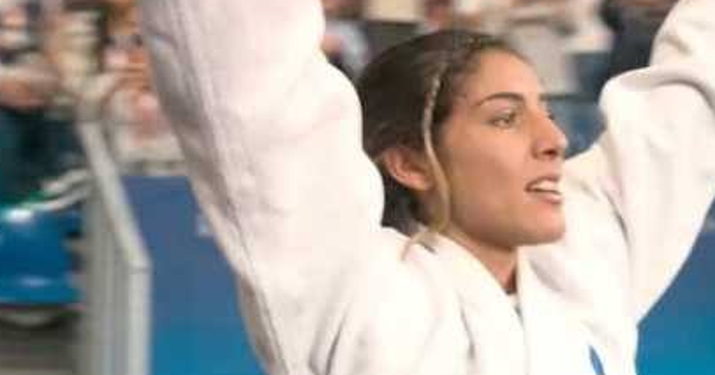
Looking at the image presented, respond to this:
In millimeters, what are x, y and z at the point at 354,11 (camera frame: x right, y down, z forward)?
(-11, -719, 4818)

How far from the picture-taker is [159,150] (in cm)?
370

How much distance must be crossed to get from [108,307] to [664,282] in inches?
84.9

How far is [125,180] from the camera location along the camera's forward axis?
3.60 m

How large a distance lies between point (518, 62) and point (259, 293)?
0.46 m

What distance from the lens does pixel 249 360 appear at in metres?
3.81

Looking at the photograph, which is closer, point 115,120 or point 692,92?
point 692,92

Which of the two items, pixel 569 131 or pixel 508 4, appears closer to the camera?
pixel 569 131

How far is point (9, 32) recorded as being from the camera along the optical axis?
4009 mm

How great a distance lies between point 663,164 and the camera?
1.43 metres

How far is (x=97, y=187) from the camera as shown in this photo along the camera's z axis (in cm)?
336

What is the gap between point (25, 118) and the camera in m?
3.83

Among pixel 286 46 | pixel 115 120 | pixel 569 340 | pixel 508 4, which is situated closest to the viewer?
pixel 286 46

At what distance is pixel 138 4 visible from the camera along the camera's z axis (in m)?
0.95

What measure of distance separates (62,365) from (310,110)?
128 inches

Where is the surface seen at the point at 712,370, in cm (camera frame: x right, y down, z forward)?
(148, 76, 499)

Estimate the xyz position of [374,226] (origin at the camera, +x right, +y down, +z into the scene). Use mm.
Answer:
(14, 34, 1037)

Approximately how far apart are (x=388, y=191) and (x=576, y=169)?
0.25m

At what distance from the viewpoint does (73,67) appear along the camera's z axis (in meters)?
3.90

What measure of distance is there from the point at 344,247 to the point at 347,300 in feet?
0.17

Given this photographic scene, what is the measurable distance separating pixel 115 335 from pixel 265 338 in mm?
2321

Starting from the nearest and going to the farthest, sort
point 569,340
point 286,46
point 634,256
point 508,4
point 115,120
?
1. point 286,46
2. point 569,340
3. point 634,256
4. point 115,120
5. point 508,4

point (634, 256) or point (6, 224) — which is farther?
point (6, 224)
